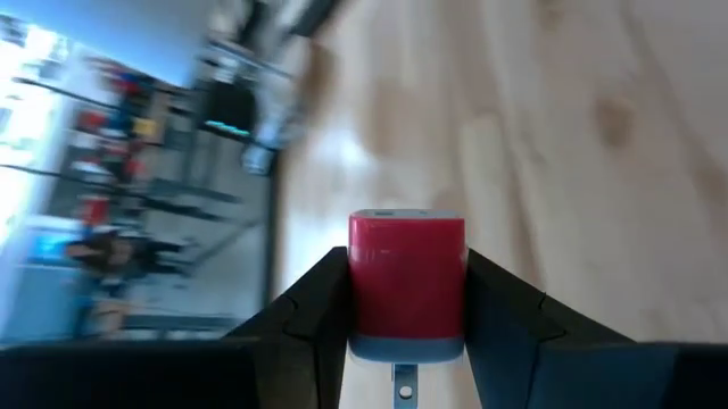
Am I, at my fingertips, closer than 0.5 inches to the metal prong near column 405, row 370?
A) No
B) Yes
A
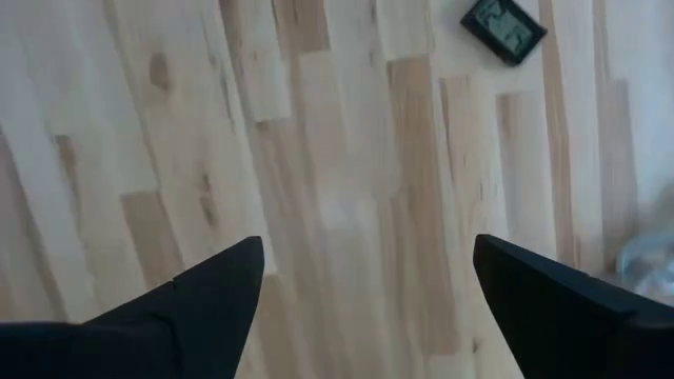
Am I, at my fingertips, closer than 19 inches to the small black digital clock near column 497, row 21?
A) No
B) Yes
B
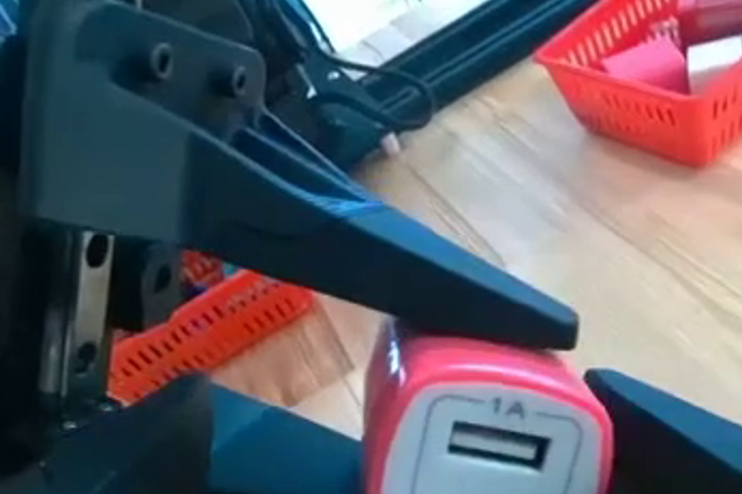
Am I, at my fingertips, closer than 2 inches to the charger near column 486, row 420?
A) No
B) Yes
B
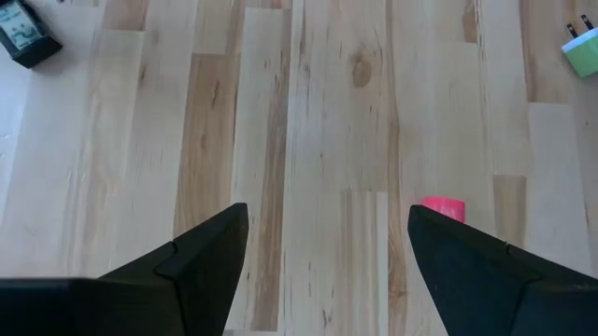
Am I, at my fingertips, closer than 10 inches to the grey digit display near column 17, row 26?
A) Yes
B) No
B
